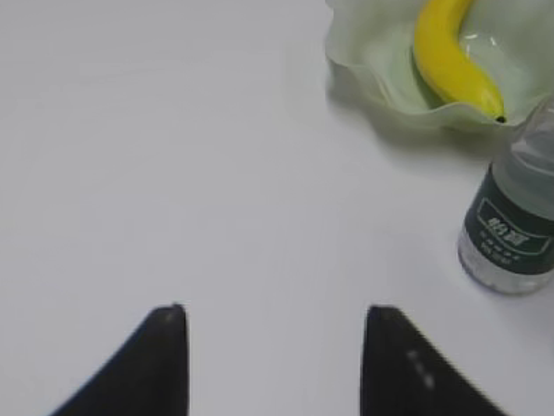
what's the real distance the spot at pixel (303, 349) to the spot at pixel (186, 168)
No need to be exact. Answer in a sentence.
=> My estimate is 158 mm.
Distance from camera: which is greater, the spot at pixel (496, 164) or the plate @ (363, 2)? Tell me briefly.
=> Probably the plate @ (363, 2).
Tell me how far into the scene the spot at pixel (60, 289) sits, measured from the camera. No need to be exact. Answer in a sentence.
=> The camera is 401 mm from the spot at pixel (60, 289).
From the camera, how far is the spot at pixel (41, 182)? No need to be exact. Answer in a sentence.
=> The camera is 456 mm from the spot at pixel (41, 182).
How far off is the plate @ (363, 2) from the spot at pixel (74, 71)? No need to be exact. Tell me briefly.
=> Close to 239 mm.
